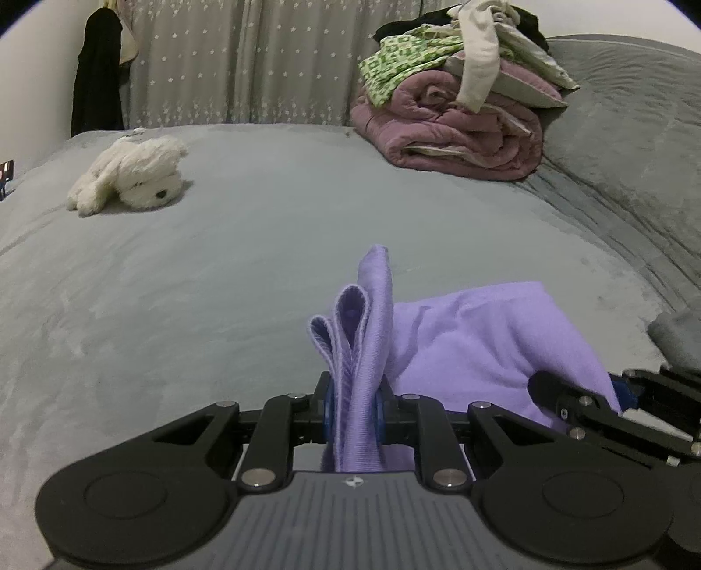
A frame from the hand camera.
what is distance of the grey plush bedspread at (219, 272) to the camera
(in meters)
Depth: 0.346 meters.
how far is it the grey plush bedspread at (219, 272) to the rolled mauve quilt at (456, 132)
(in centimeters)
Best guess: 81.7 centimeters.
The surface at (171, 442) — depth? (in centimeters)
6.7 centimeters or so.
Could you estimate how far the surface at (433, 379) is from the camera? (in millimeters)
Around 178 millimeters.
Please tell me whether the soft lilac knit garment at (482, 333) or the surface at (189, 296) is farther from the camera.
Probably the surface at (189, 296).
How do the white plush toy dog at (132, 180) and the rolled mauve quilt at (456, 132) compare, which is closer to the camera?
The white plush toy dog.
